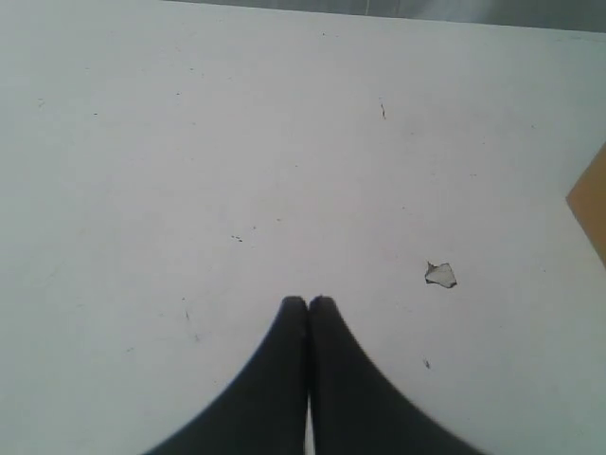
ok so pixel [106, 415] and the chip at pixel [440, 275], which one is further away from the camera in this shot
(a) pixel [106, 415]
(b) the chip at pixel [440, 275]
b
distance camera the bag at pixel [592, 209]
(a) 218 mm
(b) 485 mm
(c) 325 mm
c
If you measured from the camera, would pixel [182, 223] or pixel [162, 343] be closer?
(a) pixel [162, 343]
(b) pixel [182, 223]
a
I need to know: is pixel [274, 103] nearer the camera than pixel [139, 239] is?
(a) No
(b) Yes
a
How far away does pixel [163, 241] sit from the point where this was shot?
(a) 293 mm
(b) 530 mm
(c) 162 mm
a
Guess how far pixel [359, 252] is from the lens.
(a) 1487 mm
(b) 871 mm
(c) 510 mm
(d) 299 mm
d
